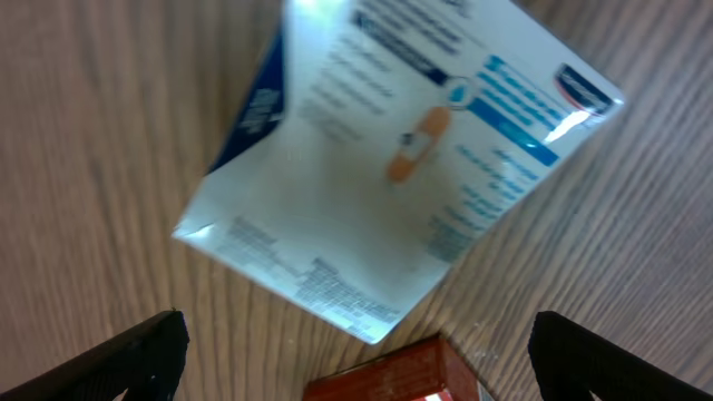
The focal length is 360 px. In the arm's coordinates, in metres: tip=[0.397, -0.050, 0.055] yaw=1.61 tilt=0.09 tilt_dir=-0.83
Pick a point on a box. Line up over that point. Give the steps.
Box: pixel (421, 373)
Where the gripper would land: (363, 214)
Error right in the image ≈ 0.028 m
Error up in the image ≈ -0.072 m
Image right, in the arm's axes = (cos(yaw), sin(yaw)) = (cos(1.61), sin(1.61)) = (-0.039, 0.999)
Image up, in the arm's axes = (-sin(yaw), cos(yaw)) = (-0.999, -0.039)
Move = error right × image right + error up × image up = 0.028 × (-0.039, 0.999) + (-0.072) × (-0.999, -0.039) = (0.071, 0.031) m
Goal = tip + move = (0.397, -0.050) + (0.071, 0.031) = (0.468, -0.019) m
Distance to move = √(0.071² + 0.031²) = 0.077 m
Already lined up (within 0.02 m)? 0.077 ≥ 0.02, so no
